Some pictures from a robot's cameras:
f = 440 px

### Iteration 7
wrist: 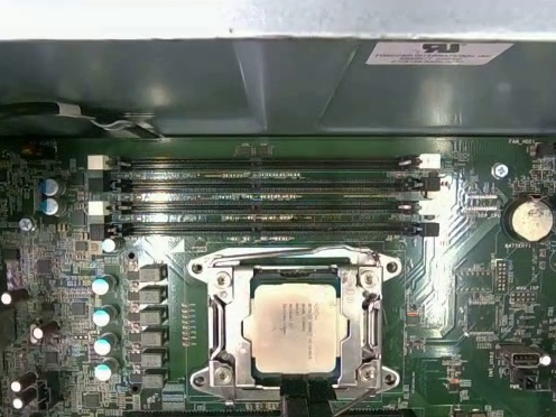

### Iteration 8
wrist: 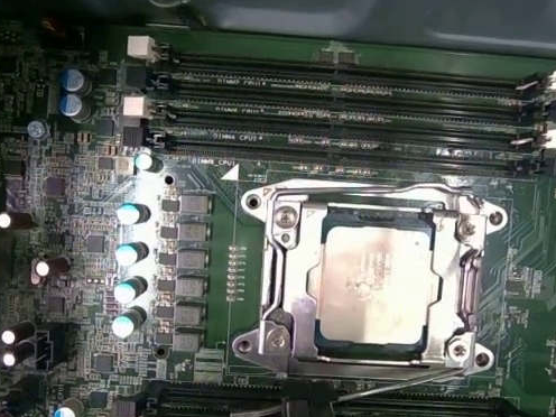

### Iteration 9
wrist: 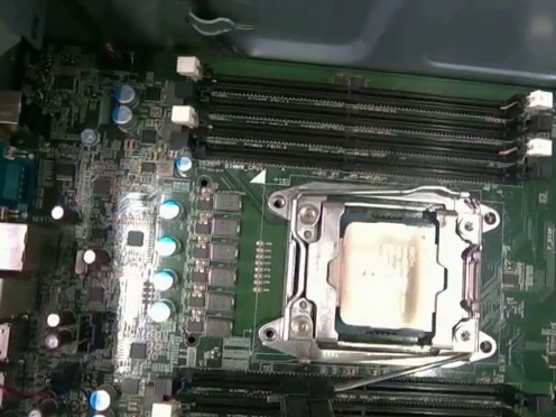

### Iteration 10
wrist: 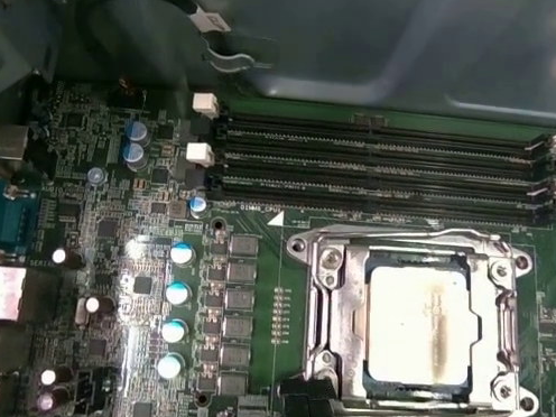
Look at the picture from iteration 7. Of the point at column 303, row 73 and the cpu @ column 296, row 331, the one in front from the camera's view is the point at column 303, row 73.
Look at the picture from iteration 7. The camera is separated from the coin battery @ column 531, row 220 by 8.3 in.
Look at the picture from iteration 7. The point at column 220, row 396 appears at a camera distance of 8.5 in.
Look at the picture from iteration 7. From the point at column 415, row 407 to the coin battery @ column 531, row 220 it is 4.3 in.
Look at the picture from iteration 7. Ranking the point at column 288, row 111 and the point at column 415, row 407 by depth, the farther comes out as the point at column 415, row 407.
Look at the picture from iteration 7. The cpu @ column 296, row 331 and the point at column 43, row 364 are 5.1 in apart.
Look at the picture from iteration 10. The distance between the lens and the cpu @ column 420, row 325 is 6.6 in.
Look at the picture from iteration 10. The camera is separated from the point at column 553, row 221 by 7.2 in.
